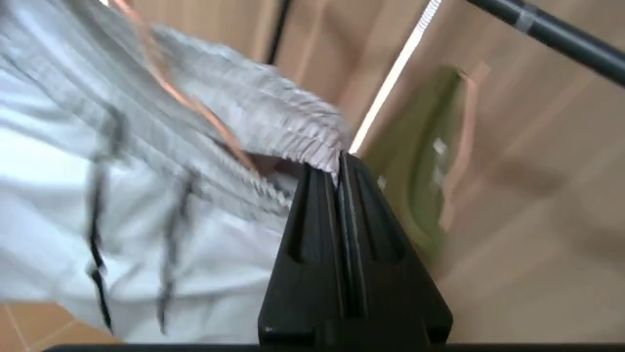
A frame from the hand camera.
**Question:** Estimate how far from the lens the point at (603,197) is. (Unit: centimeters) Return JSON.
**Answer:** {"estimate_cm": 47.8}

**Question:** What depth would a depth sensor at the camera report for the point at (498,334) (centimeters)? Return JSON.
**Answer:** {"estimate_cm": 76.1}

**Question:** Kindly provide the distance between the point at (603,197) and the point at (498,334). (Unit: centimeters) Return JSON.
**Answer:** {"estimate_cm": 45.1}

